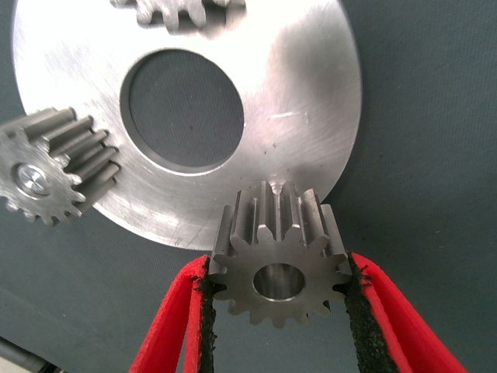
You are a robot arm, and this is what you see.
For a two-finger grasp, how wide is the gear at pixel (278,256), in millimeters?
It measures about 39 mm.
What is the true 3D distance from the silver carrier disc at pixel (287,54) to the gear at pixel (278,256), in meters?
Roughly 0.068 m in a straight line.
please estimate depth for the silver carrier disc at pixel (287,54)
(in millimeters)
About 102 mm.
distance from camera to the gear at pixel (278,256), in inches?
3.2 in, roughly.
